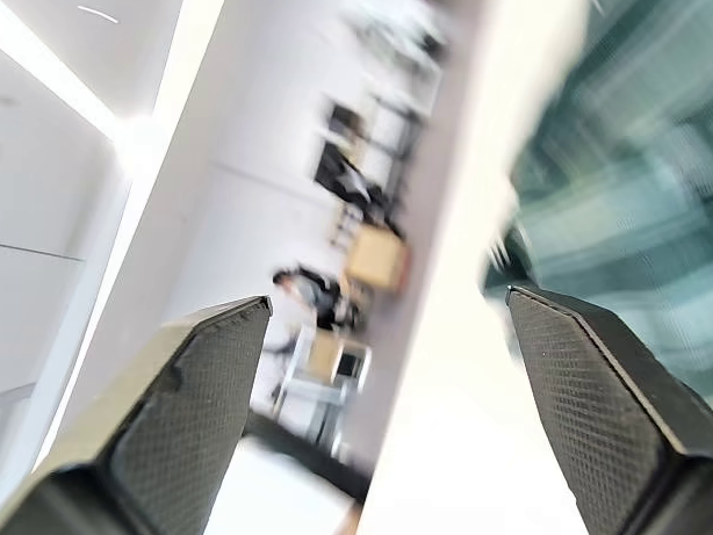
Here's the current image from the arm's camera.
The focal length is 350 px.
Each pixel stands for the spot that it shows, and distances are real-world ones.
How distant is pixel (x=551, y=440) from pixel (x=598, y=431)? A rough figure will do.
2 cm.
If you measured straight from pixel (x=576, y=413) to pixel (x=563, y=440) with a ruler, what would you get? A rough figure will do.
1 cm.
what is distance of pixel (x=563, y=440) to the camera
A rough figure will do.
7 cm.
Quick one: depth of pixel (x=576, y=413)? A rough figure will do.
7 cm.
